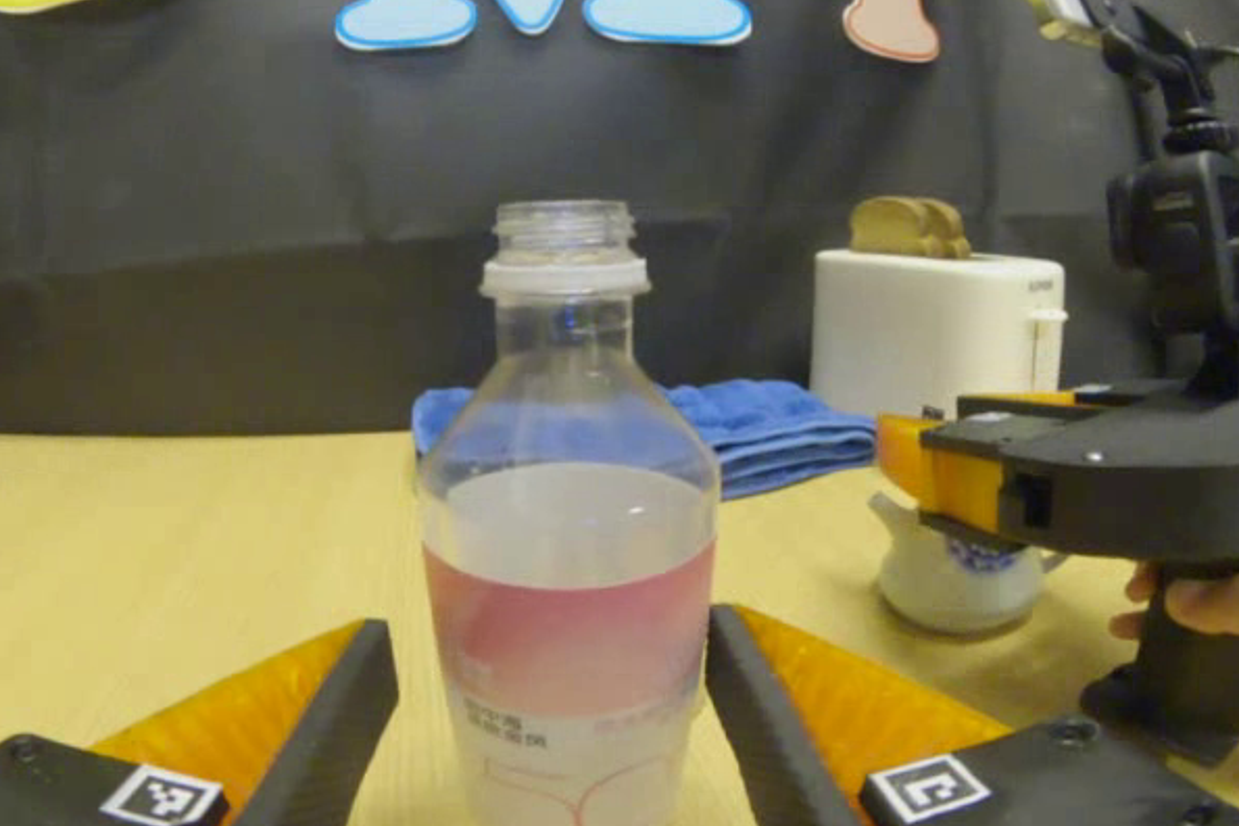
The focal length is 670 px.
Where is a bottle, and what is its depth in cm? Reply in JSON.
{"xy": [564, 472], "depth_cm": 11.4}
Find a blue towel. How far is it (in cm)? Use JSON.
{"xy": [776, 434], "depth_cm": 42.0}
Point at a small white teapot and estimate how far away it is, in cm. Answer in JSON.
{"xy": [962, 587], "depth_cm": 21.6}
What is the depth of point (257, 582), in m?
0.31
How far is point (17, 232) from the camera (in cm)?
49.5
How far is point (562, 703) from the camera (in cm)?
11.5
